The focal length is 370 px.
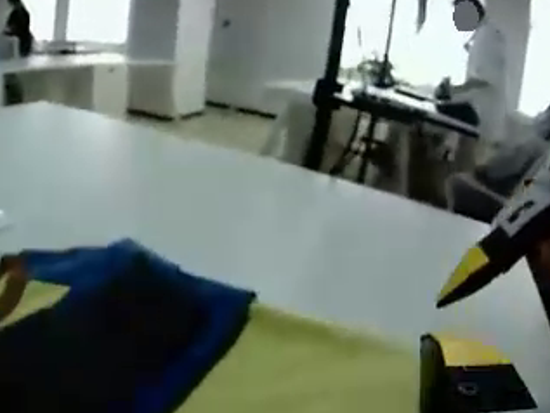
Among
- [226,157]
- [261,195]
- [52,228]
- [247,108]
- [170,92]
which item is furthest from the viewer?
[247,108]

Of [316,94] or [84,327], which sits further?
[316,94]

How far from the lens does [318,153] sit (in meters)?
0.85

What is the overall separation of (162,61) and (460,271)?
3632 mm

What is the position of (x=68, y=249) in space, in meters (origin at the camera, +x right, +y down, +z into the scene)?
(-0.190, 0.042, 0.303)

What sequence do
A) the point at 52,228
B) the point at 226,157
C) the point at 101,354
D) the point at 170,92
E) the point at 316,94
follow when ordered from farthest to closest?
the point at 170,92 > the point at 316,94 > the point at 226,157 > the point at 52,228 > the point at 101,354

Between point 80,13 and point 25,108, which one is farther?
point 80,13

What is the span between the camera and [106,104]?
8.598 feet

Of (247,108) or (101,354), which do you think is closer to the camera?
(101,354)

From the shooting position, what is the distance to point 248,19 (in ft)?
13.91

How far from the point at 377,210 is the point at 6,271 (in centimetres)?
46.3

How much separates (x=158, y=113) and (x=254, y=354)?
3.96 m

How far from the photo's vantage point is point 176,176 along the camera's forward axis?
50.5 cm

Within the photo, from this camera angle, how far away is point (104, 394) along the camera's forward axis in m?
0.18

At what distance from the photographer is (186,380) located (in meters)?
0.20

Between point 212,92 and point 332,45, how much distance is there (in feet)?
13.93

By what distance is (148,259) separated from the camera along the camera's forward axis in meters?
0.30

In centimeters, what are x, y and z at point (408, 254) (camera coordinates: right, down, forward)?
(16.0, 5.7, 41.4)

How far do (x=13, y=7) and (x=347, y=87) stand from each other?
4284 mm

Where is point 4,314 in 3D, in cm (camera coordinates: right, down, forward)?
(-18.8, 8.2, 20.2)

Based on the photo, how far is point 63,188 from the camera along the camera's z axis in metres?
0.41

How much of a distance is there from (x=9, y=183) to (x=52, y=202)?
0.301 ft

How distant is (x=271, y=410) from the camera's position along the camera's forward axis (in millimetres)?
198
